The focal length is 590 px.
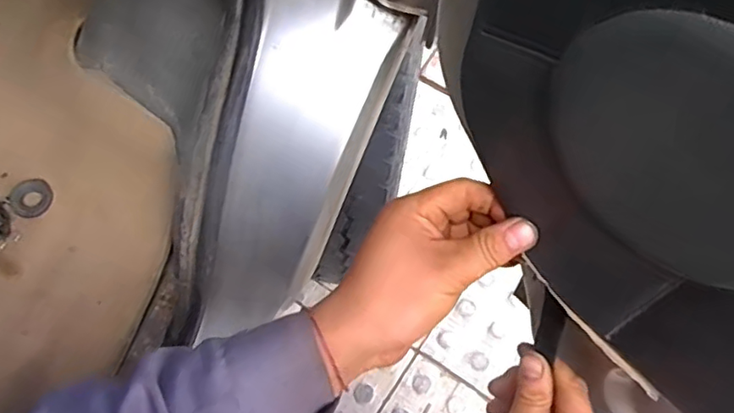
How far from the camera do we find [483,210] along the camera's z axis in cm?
37.4

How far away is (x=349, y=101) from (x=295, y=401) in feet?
0.675

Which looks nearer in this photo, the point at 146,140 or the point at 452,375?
the point at 146,140

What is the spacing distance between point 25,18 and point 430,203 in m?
0.584

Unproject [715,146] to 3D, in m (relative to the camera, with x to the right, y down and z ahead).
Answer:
(0.128, -0.022, 0.224)

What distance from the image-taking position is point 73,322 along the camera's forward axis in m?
0.511

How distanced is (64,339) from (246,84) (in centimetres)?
29.9

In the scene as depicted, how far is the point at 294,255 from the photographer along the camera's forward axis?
0.472 m

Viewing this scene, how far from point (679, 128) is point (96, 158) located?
49.7cm

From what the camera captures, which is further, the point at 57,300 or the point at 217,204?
the point at 57,300

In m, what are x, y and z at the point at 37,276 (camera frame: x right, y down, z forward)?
(-0.302, 0.064, 0.525)

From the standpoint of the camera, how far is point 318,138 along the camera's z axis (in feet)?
1.398

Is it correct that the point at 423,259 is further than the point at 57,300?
No

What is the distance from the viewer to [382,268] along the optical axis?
0.344 m

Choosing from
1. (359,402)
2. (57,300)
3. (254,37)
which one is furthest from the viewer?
(359,402)

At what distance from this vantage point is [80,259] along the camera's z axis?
536 millimetres

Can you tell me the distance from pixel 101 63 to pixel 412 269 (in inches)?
14.06

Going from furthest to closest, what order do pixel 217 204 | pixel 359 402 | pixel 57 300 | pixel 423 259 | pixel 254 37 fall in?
pixel 359 402, pixel 57 300, pixel 217 204, pixel 254 37, pixel 423 259

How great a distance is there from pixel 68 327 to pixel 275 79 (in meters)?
0.297

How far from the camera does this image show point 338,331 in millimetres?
340

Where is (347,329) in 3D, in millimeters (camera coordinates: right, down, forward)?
(-12, 71, 341)

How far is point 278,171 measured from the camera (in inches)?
17.09

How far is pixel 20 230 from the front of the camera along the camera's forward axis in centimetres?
54.2
